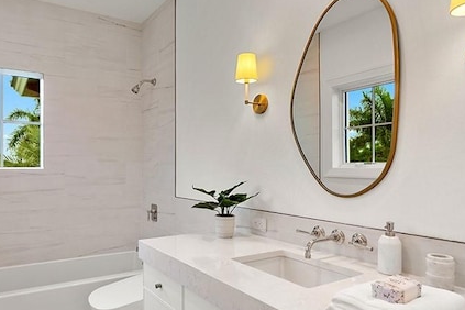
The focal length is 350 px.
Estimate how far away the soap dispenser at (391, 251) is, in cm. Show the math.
Edge pixels: (389, 221), (389, 275)
True span ~ 19.7 cm
Span in the image = 275 - 221 = 54 px
Depth = focal length * true span / span in the image = 350 * 19.7 / 54 = 127.7 cm
